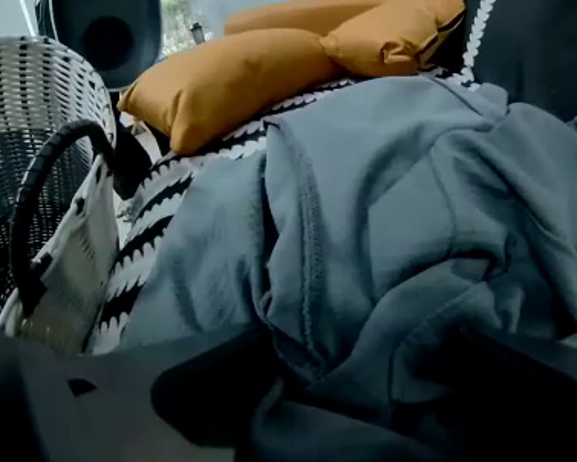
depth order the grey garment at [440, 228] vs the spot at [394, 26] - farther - the spot at [394, 26]
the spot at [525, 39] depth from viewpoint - 14.7 cm
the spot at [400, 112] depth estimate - 13.5 cm
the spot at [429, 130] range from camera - 11.1 cm
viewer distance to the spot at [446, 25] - 25.3 cm
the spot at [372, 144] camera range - 11.5 cm
